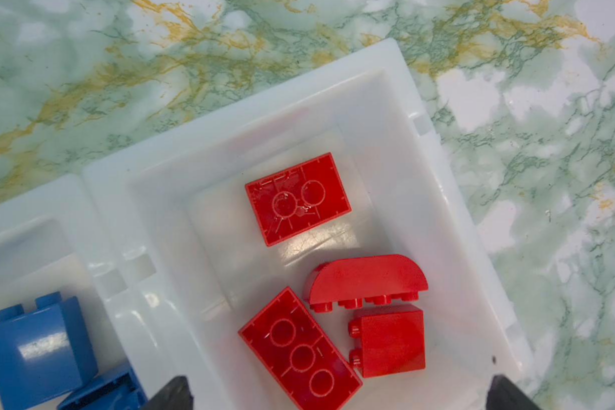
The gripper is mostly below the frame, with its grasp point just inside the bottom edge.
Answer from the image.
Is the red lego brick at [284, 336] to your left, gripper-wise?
Yep
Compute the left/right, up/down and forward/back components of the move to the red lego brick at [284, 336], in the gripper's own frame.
2.4 cm left, 4.6 cm down, 6.3 cm forward
